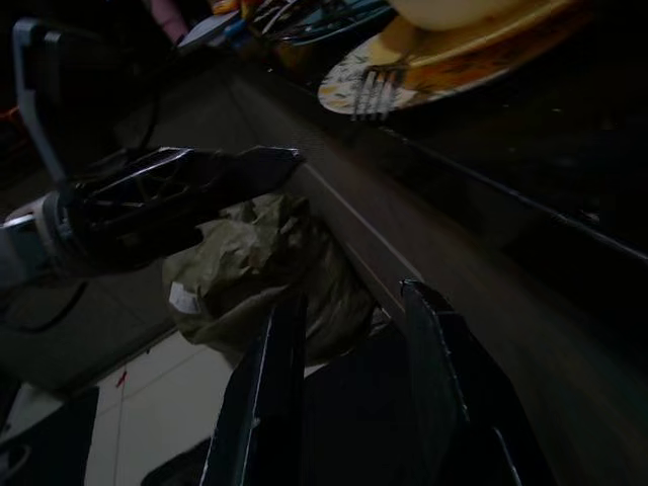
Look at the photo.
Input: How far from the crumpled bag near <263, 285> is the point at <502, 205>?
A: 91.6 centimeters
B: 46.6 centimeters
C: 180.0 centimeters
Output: A: 91.6 centimeters
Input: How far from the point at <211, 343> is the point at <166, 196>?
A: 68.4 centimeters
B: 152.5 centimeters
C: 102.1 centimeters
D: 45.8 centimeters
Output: C: 102.1 centimeters
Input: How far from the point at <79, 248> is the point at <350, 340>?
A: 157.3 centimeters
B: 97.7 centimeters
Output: B: 97.7 centimeters
